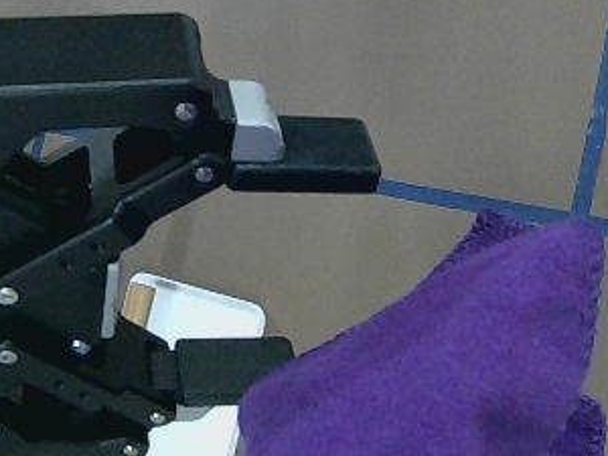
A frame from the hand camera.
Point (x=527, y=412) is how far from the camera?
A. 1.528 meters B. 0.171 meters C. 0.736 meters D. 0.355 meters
B
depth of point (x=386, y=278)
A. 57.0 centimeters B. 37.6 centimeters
A
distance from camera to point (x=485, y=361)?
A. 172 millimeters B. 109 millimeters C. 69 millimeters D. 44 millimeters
A
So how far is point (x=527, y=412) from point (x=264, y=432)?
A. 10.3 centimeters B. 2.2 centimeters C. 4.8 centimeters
C
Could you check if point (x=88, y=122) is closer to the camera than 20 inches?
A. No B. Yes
B
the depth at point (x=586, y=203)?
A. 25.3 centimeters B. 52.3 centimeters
B
